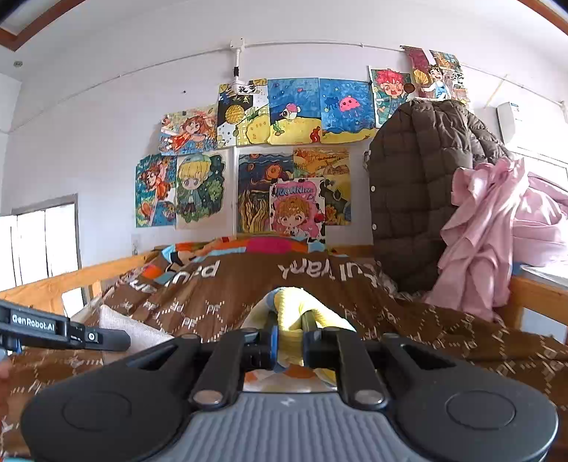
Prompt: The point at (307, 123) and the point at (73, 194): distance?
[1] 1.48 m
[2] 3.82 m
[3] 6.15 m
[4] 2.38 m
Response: [1] 1.48 m

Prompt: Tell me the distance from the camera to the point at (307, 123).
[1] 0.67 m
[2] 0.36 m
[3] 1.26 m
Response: [3] 1.26 m

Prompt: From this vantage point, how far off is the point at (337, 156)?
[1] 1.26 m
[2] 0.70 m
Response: [1] 1.26 m

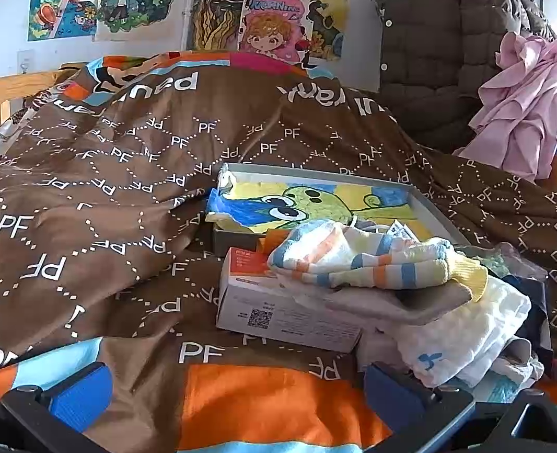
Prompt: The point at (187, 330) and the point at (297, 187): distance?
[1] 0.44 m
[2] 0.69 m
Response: [1] 0.44 m

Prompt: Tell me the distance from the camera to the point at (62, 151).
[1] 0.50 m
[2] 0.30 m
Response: [1] 0.50 m

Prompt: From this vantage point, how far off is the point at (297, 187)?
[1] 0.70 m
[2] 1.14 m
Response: [1] 0.70 m

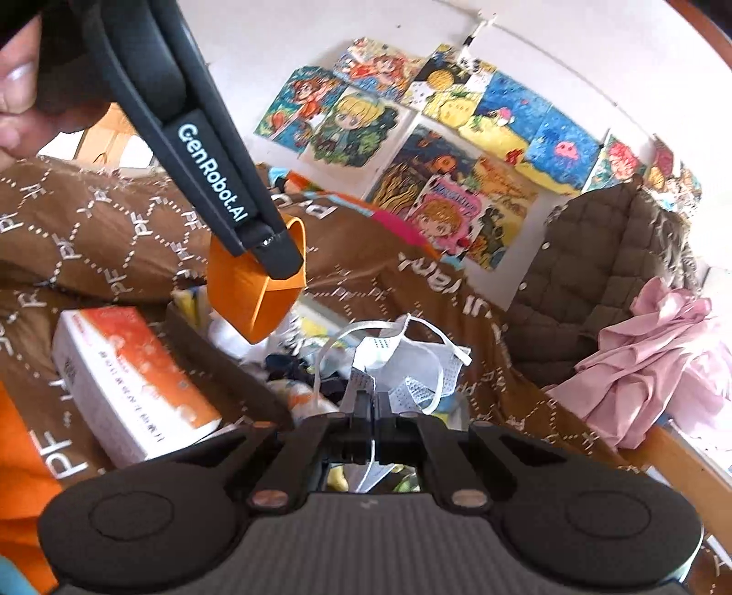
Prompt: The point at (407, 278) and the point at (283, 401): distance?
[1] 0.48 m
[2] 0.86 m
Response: [1] 0.48 m

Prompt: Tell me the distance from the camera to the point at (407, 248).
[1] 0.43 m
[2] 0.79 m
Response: [2] 0.79 m

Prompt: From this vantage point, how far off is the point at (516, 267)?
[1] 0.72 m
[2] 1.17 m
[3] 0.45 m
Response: [2] 1.17 m

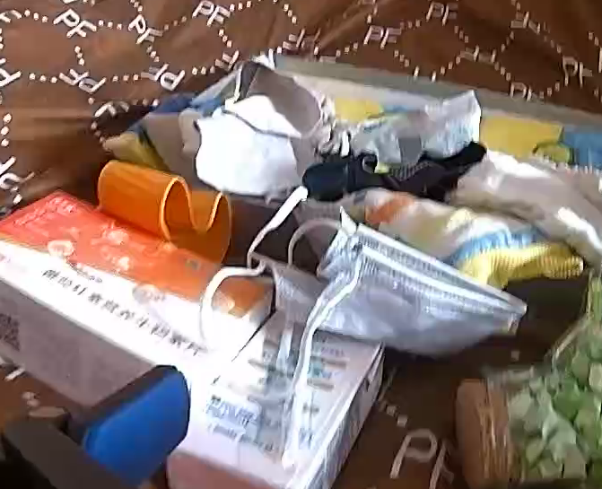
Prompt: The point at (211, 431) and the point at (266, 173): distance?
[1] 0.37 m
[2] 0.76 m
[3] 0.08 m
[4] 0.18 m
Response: [4] 0.18 m

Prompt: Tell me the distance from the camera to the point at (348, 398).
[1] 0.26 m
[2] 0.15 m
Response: [1] 0.26 m

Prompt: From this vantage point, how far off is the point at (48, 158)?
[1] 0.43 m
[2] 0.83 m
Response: [1] 0.43 m

